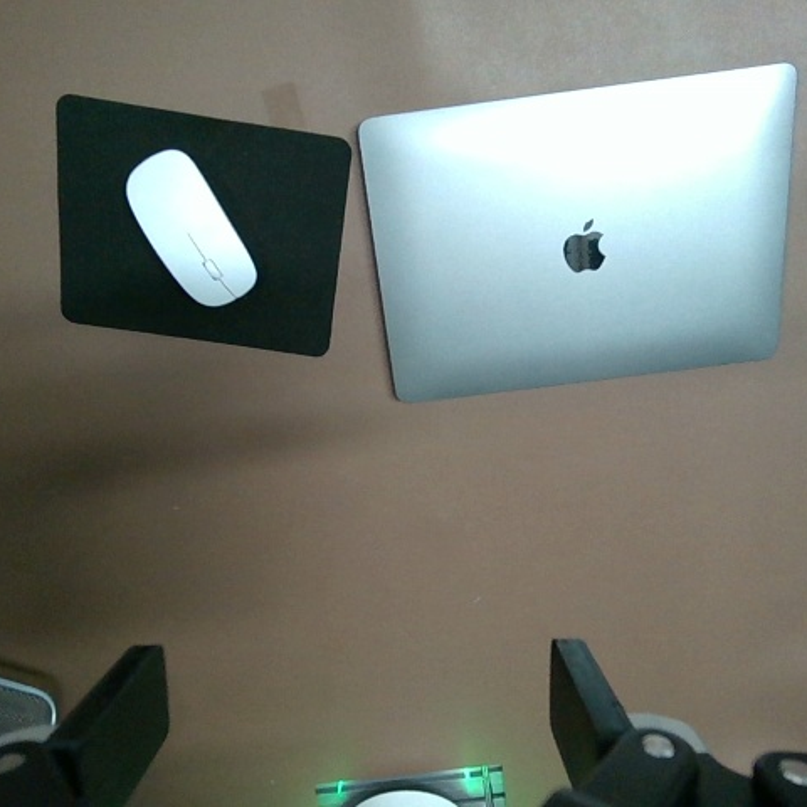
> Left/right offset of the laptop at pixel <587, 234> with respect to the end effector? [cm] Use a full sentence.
To be in line with the laptop at pixel <587, 234>, the fingertips should slide 14.4 cm to the right.
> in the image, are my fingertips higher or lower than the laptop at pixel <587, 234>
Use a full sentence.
The fingertips are lower in the image.
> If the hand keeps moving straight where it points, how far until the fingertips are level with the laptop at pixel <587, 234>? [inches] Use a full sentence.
Depth-wise, along the approach, the laptop at pixel <587, 234> lies in front of the fingers by 12.9 in.
